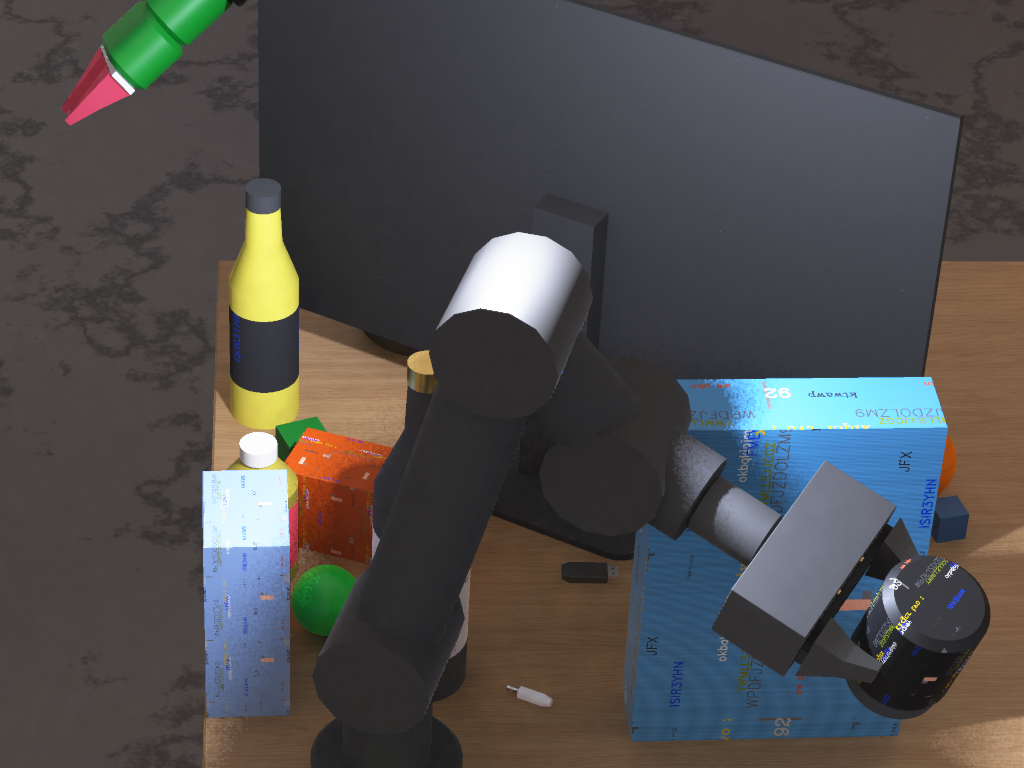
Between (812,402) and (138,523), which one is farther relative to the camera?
(138,523)

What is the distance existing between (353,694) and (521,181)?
495mm

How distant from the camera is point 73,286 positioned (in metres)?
4.43

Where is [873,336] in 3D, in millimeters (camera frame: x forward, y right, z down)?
(2317, 283, -37)

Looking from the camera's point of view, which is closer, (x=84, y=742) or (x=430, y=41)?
(x=430, y=41)

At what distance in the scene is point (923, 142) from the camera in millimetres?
2203

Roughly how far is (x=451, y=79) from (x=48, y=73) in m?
2.65

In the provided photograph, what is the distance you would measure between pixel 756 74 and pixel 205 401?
207.5cm

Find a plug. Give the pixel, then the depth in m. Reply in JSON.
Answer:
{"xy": [530, 695], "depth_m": 2.315}

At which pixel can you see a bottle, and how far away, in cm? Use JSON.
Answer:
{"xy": [264, 317], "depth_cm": 252.2}

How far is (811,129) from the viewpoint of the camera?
2.25 meters

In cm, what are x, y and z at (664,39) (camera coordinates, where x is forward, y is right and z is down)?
(227.0, 11.7, -26.4)

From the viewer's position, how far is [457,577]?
2.08 m

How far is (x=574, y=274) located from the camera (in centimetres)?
196.7

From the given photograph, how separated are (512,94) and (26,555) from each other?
5.696ft

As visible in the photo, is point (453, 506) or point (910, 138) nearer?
point (453, 506)

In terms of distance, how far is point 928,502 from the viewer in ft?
7.12

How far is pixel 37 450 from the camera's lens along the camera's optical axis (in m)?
4.10

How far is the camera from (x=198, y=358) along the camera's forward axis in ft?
14.08
